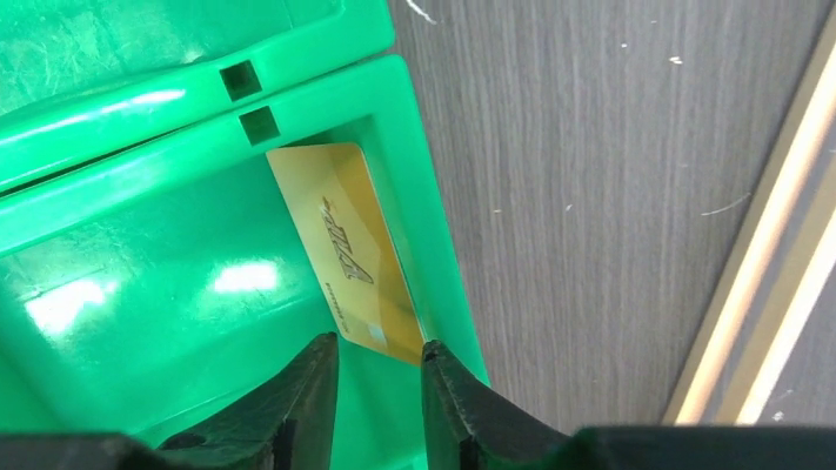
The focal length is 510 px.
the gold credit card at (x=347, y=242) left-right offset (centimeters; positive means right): -1.0
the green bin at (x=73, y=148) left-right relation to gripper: left
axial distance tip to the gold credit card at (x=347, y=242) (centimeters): 3.3
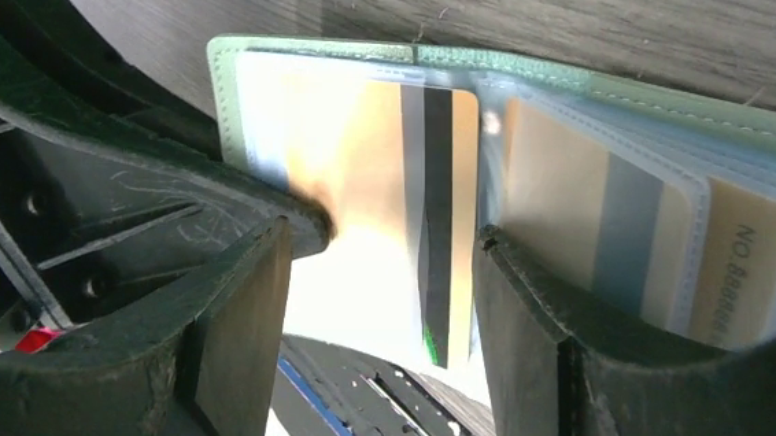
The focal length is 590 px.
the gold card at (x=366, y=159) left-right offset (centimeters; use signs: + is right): -0.3
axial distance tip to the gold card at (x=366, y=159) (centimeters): 1.9
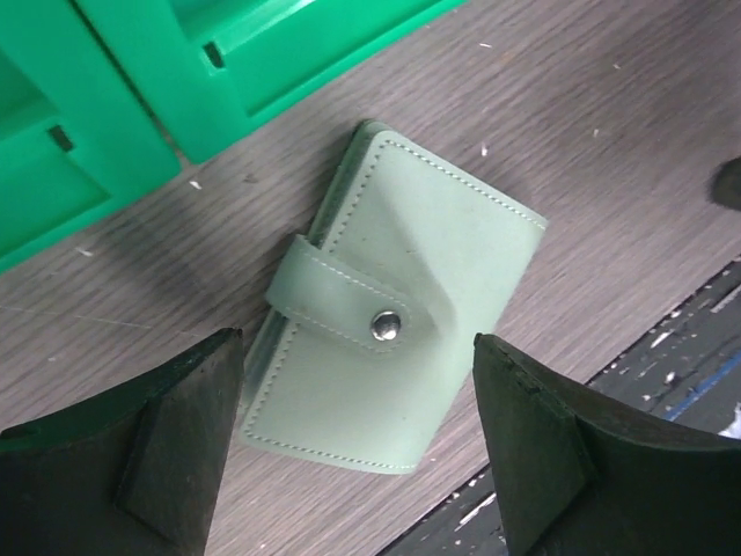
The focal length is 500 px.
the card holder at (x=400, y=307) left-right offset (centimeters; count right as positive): 1.3
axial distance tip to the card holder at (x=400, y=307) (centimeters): 1.0
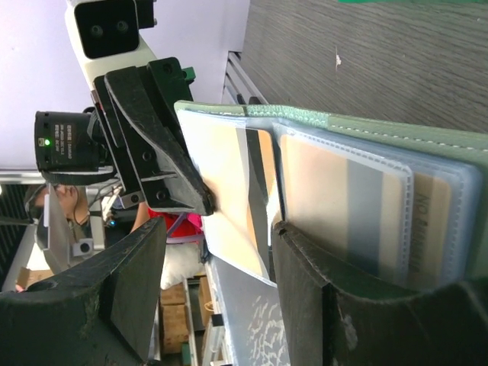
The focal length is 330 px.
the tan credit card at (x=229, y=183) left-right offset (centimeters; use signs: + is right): 0.6
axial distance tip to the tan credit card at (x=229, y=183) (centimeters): 2.3
